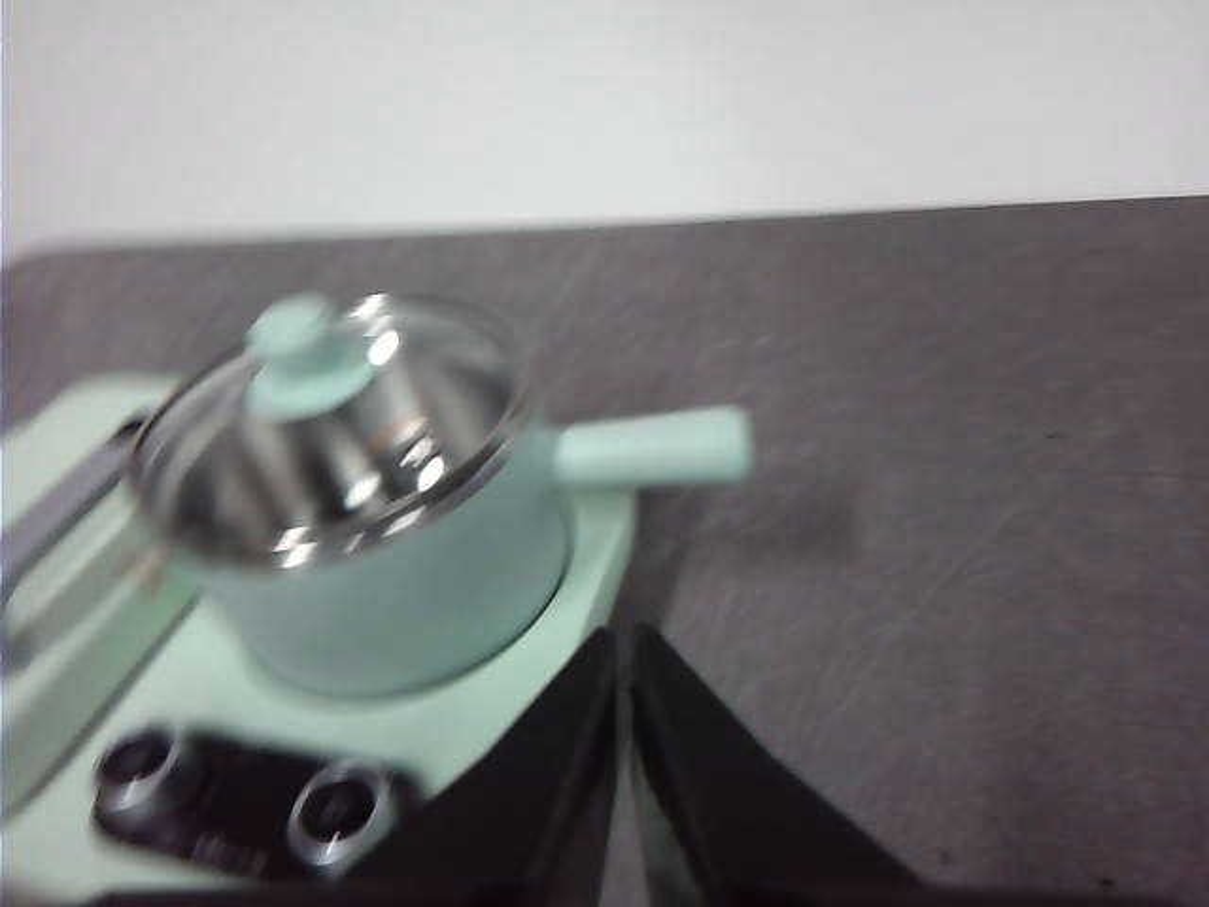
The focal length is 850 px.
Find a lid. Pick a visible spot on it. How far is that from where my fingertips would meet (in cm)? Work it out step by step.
Where the fingertips would meet: pixel (626, 655), depth ≈ 12.3 cm
Lid: pixel (354, 420), depth ≈ 33.6 cm
Forward = object depth - fingertip depth = 33.6 - 12.3 = 21.3 cm
Right of the fingertips ≈ -10.6 cm
Down from the fingertips ≈ -4.2 cm
Straight-line distance = √(forward² + right² + down²) = √(21.3² + (-10.6)² + (-4.2)²) = 24.2 cm
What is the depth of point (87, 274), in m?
0.870
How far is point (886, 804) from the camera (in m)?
0.329
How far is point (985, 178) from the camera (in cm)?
67.3
